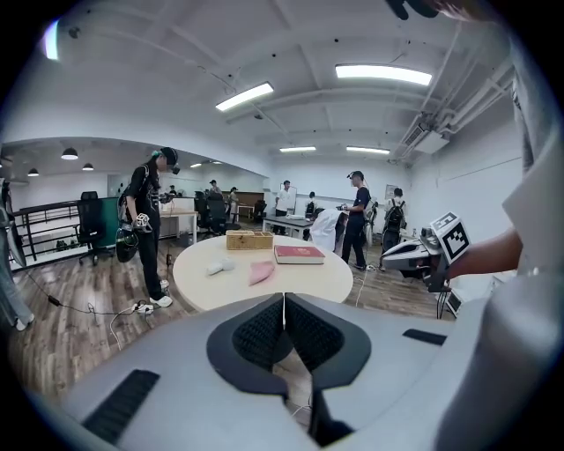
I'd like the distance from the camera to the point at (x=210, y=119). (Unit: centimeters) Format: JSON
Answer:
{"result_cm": 288.1}
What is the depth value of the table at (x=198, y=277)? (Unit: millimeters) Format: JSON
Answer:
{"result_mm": 488}
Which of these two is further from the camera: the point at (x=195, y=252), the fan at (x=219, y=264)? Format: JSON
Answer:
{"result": "point at (x=195, y=252)"}
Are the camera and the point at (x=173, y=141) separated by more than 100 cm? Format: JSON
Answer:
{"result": true}
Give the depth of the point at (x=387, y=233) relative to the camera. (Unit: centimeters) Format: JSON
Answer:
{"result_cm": 244.5}
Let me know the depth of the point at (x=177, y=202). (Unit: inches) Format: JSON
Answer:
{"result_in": 105.2}
